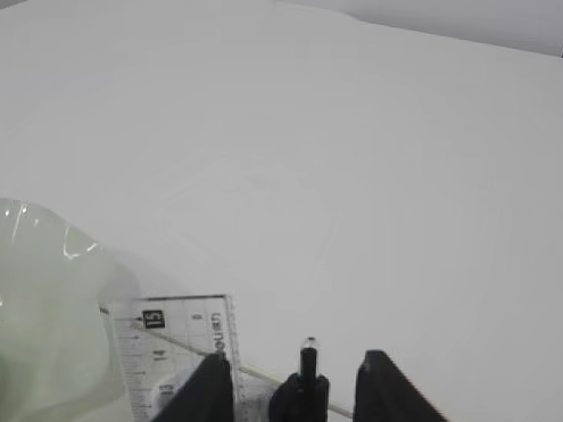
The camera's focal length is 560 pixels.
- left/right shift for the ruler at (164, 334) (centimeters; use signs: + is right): -3.1
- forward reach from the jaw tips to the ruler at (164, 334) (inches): 0.7
